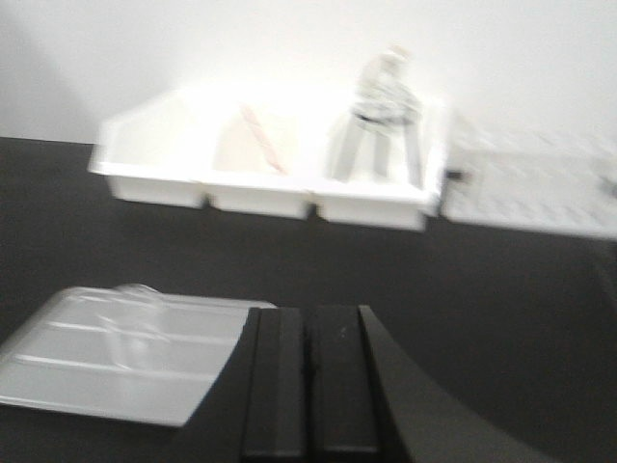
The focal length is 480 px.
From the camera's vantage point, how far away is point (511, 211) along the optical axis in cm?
62.3

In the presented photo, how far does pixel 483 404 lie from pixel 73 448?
31.4 cm

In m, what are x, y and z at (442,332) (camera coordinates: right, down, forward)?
(0.127, 0.109, 0.450)

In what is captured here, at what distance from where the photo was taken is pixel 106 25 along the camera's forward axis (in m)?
0.825

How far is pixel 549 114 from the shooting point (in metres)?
0.703

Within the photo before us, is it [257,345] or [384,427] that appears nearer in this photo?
[384,427]

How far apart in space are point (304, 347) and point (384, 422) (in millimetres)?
25

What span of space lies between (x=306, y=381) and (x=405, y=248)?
1.651 feet

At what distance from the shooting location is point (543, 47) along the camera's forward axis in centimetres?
66.3

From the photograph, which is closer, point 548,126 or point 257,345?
point 257,345

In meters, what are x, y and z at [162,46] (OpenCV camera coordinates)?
(-0.247, -0.288, 0.816)

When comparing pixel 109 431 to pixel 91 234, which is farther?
pixel 91 234

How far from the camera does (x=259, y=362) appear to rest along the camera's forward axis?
91 millimetres

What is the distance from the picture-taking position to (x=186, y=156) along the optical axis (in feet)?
2.732

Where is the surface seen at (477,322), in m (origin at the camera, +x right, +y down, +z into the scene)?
(0.162, 0.102, 0.460)

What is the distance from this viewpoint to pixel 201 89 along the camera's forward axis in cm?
83.4

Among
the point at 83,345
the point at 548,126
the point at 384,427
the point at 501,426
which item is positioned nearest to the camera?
the point at 384,427

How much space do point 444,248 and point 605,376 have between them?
215mm

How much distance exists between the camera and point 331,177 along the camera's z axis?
66.8 cm

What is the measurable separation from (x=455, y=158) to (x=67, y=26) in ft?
2.294

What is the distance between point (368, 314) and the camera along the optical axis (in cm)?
10.8

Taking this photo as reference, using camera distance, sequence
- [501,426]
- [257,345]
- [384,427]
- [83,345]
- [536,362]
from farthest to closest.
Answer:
[83,345] > [536,362] > [501,426] > [257,345] > [384,427]
